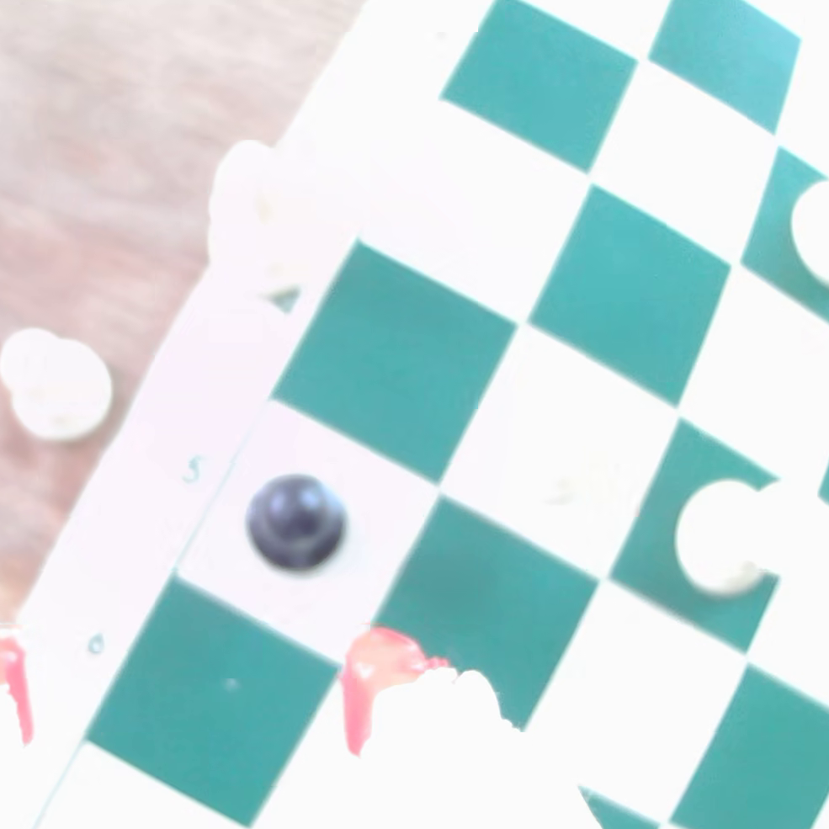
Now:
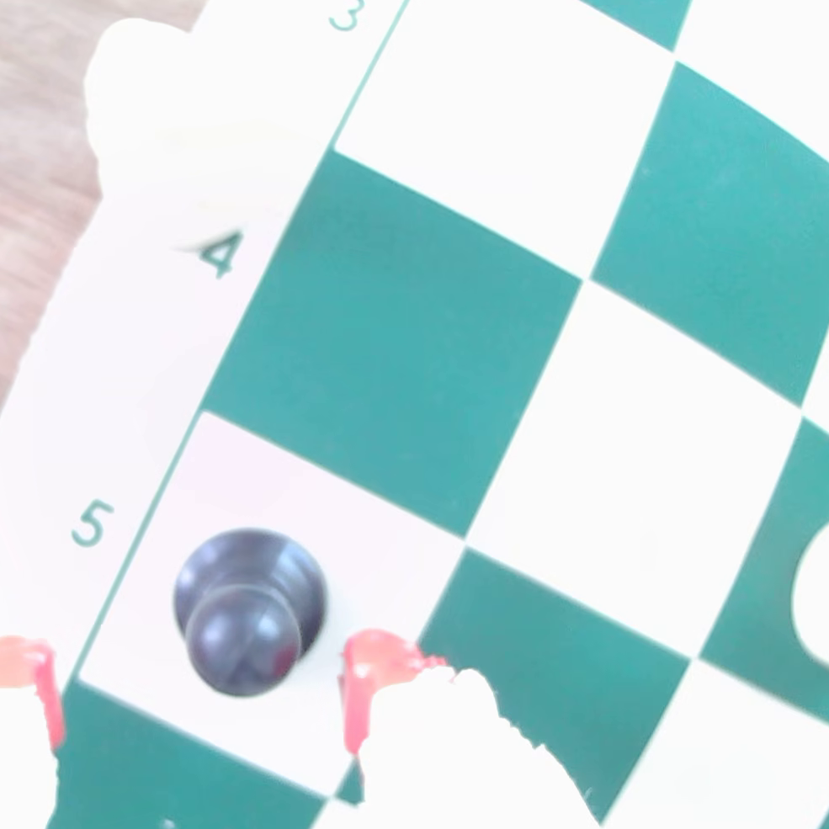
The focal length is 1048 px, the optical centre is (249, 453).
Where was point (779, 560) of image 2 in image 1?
[665, 511]
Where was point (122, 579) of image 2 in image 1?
[211, 507]
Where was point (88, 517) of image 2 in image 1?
[192, 465]
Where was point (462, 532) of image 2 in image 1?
[437, 482]
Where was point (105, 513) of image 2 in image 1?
[203, 463]
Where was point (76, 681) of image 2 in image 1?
[174, 577]
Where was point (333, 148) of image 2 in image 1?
[359, 239]
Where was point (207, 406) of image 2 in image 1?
[273, 396]
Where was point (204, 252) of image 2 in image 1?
[275, 300]
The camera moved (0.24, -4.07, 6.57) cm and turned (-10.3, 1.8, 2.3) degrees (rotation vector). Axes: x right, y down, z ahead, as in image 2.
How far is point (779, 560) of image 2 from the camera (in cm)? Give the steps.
Match in image 1: (665, 511)
Lens distortion: too large to triangulate
Depth by eye: about 12.6 cm
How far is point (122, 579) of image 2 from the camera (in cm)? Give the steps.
Match in image 1: (211, 507)
Lens distortion: small
Corrected for the turn = (211, 507) rotated by (10.3, -1.8, -2.3) degrees = (176, 320)
Disparity in y = 320 - 579 = -259 px
Pixels from centre = 320 - 453 = -133 px
Depth = (focal length * move down - pixels from centre * move ahead) / disparity = (1048 * (-4.07) - (-133) * 6.57) / (-259) = (-4265.36 - (-873.81)) / (-259) = -3391.55 / (-259) = 13.1 cm
